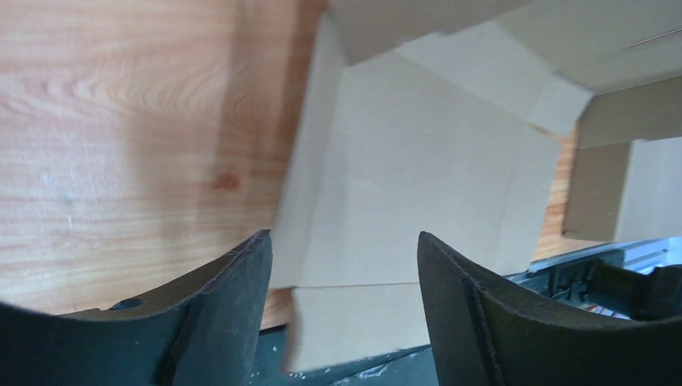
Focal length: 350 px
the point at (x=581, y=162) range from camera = 17.4 inches.
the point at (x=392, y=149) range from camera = 11.9 inches.
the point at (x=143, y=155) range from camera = 8.2 inches.
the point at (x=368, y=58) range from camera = 10.8 inches.
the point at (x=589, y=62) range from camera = 14.1 inches.
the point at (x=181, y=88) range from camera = 8.4 inches.
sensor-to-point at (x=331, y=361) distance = 11.8 inches.
